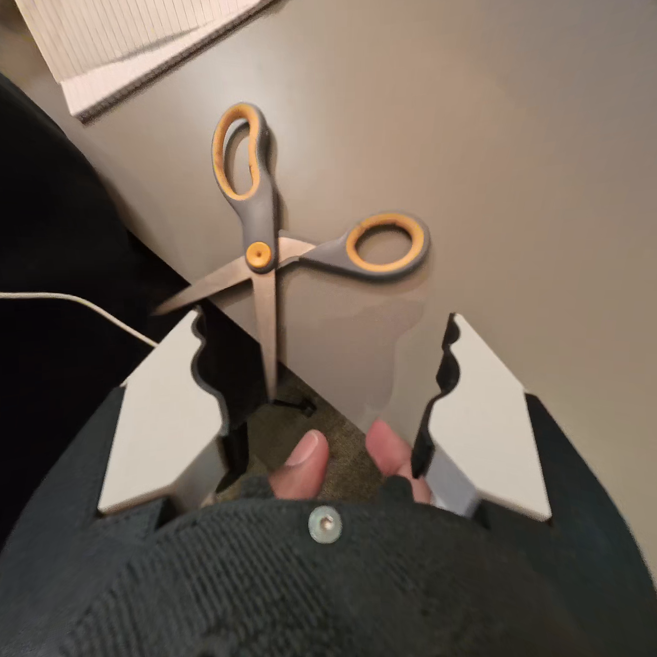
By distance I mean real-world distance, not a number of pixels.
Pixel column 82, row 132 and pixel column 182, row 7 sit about 12 centimeters from each other.
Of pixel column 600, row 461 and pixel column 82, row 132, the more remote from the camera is pixel column 82, row 132.
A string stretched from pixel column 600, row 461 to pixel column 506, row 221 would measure 14 centimeters.
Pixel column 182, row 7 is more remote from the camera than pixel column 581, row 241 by 5 centimeters.
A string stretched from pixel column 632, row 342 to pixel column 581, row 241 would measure 6 centimeters.
